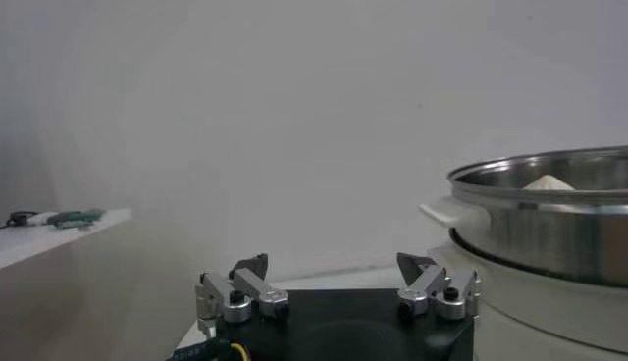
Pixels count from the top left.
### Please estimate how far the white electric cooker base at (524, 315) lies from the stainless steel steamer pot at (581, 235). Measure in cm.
Around 9.5 centimetres, point to point.

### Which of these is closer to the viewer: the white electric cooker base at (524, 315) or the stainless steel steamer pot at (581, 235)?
The nearer one is the stainless steel steamer pot.

